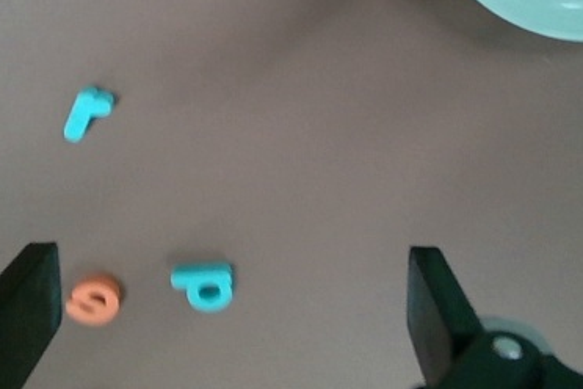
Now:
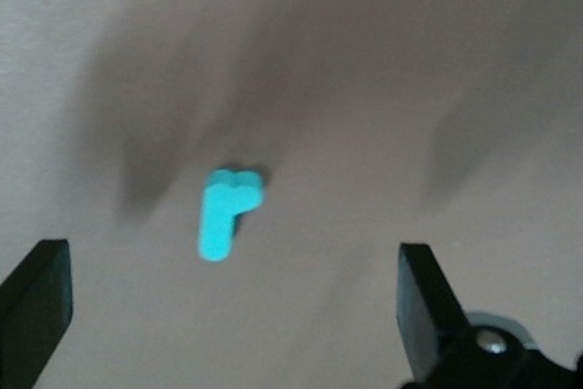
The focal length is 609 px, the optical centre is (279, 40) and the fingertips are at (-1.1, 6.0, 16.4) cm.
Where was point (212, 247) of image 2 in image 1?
[72, 131]
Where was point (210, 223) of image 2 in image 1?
[74, 116]
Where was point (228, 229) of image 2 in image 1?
[84, 123]
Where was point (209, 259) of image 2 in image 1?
[68, 139]
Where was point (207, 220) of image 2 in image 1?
[73, 115]
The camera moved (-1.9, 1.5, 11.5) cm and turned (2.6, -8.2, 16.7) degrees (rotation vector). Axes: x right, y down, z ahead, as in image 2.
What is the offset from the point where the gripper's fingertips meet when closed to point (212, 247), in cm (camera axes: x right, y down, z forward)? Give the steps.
Same point in image 1: (72, 131)
Lens distortion: small
Corrected for the turn = (72, 131) rotated by (-2.6, 8.2, -16.7) degrees = (200, 198)
Shift in y = 198 - 247 = -49 px
Pixels from centre = 198 - 40 = 158 px
Depth = (focal length * move down - pixels from centre * move ahead) / shift = (609 * 1.5 - 158 * 11.5) / (-49) = (913.5 - 1817) / (-49) = -903.5 / (-49) = 18.4 cm
Right of the camera = (x - centre x) * depth / focal length = (212 - 279) * 18.4 / 609 = -2.0 cm
Down from the camera = (y - centre y) * depth / focal length = (247 - 40) * 18.4 / 609 = 6.3 cm
From the fingertips = (right, down, depth) - fingertips = (-2.0, 6.3, 18.4) - (-1.1, 6.0, 16.4) = (-0.9, 0.3, 2.0) cm
Between the fingers? no
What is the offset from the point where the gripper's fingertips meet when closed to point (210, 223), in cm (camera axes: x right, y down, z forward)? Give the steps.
Same point in image 1: (74, 116)
Lens distortion: small
Corrected for the turn = (74, 116) rotated by (-2.6, 8.2, -16.7) degrees = (198, 183)
Shift in y = 183 - 223 = -40 px
Pixels from centre = 183 - 40 = 143 px
Depth = (focal length * move down - pixels from centre * move ahead) / shift = (609 * 1.5 - 143 * 11.5) / (-40) = (913.5 - 1644.5) / (-40) = -731 / (-40) = 18.3 cm
Right of the camera = (x - centre x) * depth / focal length = (210 - 279) * 18.3 / 609 = -2.1 cm
Down from the camera = (y - centre y) * depth / focal length = (223 - 40) * 18.3 / 609 = 5.5 cm
From the fingertips = (right, down, depth) - fingertips = (-2.1, 5.5, 18.3) - (-1.1, 6.0, 16.4) = (-1.0, -0.5, 1.9) cm
Between the fingers? no
